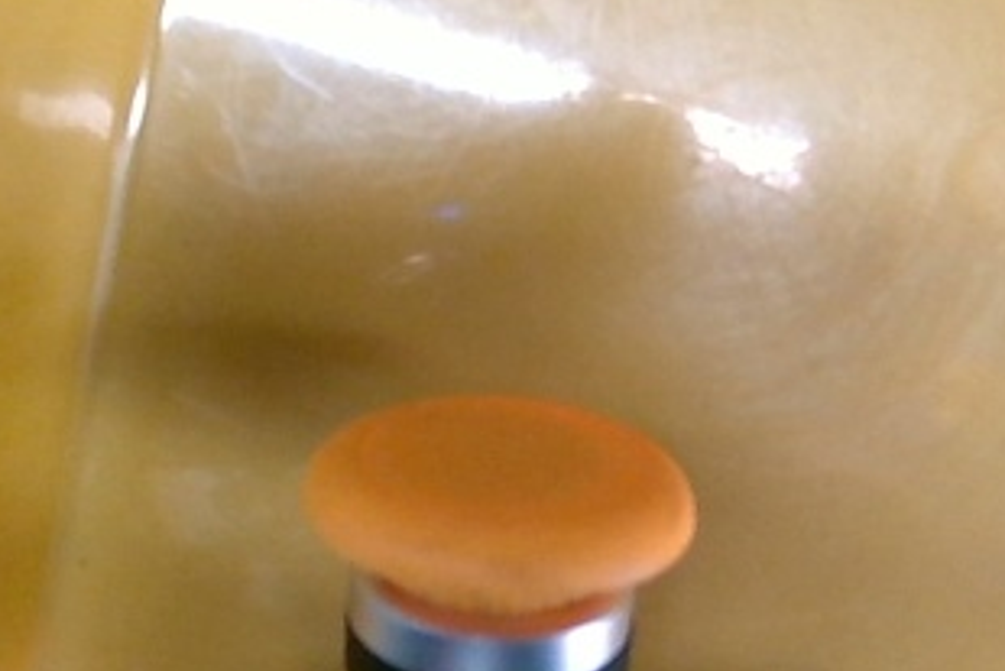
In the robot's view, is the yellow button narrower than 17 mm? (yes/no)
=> no
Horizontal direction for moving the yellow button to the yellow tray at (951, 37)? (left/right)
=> right
